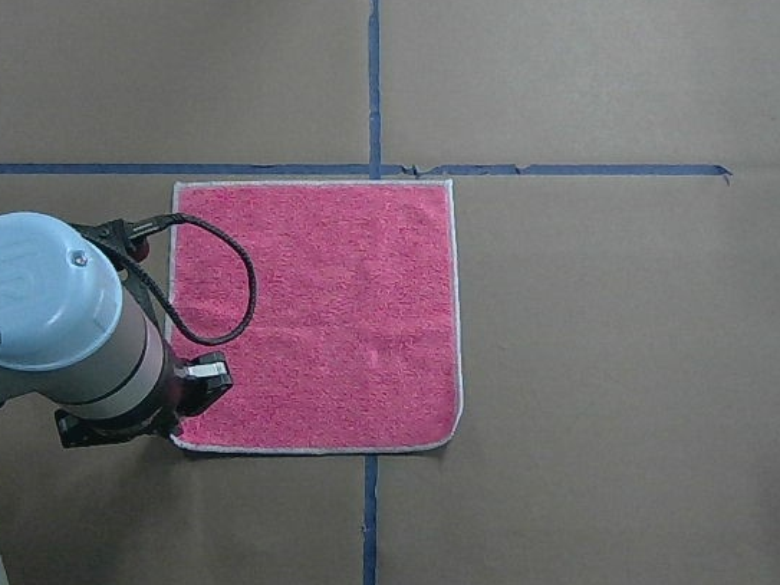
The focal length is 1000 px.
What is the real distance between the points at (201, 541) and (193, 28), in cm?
47.3
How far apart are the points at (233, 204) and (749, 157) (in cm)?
46.4
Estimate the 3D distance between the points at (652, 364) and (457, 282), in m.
0.18
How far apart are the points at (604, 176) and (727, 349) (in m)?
0.19
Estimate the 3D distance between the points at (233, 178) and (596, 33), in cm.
36.7
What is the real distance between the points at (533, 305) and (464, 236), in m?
0.09
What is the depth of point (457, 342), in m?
0.84
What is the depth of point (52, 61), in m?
0.94
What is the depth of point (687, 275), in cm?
86.3
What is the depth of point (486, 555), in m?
0.78
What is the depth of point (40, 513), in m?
0.79
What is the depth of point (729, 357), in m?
0.84
